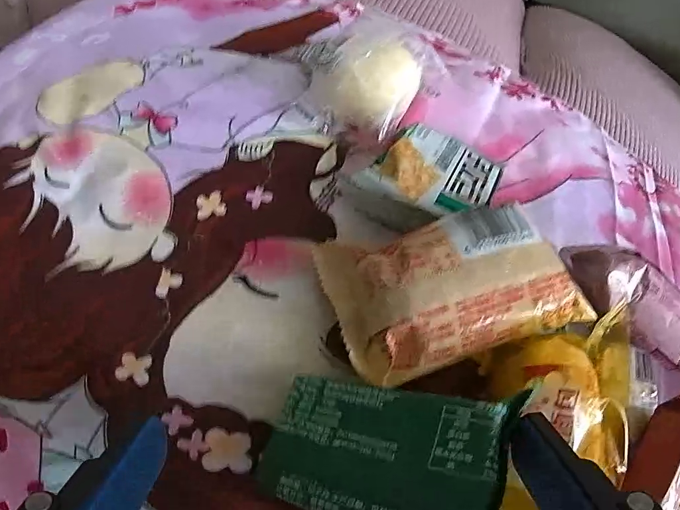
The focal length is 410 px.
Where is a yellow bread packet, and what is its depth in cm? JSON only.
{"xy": [472, 282], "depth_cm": 13.3}
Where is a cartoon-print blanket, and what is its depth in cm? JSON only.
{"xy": [78, 249], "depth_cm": 14.3}
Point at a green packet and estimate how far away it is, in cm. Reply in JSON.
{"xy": [413, 467], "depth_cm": 10.1}
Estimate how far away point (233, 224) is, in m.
0.167
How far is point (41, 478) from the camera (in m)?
0.103
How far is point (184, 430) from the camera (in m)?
0.127
